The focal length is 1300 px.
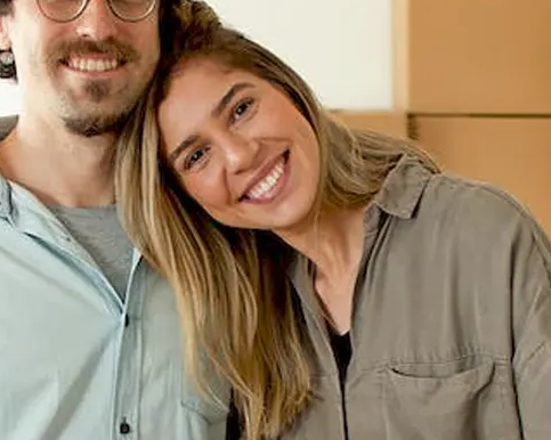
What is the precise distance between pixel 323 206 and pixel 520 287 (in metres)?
0.28

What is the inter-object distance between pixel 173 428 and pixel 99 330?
0.15m

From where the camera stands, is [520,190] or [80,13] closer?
[80,13]

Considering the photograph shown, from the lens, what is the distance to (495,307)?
1.56 meters

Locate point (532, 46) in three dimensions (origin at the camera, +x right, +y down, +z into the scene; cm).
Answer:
(72, -49, 365)

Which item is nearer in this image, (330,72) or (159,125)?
(159,125)

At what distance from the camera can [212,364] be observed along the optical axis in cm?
165

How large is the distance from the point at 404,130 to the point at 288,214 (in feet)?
6.73

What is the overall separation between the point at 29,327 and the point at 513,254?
1.95ft

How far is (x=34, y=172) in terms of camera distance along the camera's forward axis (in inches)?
67.0

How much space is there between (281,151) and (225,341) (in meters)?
0.25

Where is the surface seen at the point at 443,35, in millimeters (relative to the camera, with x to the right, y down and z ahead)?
(469, -516, 3640)

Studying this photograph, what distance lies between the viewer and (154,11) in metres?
1.69

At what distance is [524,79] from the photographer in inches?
144

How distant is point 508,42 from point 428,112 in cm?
29

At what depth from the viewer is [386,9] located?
3.99 metres

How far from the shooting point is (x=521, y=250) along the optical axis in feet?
5.15

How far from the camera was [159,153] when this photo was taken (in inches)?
66.1

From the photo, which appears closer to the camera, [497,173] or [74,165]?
[74,165]

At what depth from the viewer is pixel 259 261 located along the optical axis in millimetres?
1745

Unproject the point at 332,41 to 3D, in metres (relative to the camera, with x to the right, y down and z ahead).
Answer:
(0.18, -0.55, 4.02)
